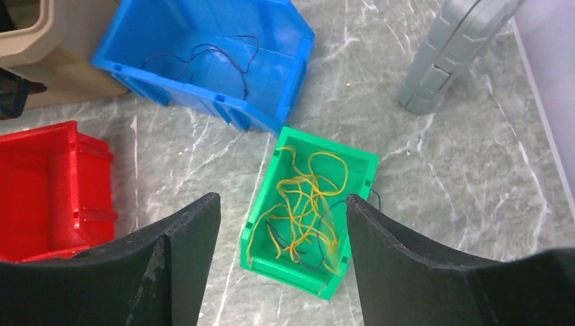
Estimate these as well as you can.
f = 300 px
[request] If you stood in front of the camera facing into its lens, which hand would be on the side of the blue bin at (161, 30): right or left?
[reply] right
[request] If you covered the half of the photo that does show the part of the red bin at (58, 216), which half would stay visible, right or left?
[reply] right
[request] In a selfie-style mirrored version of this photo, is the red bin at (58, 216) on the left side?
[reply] no
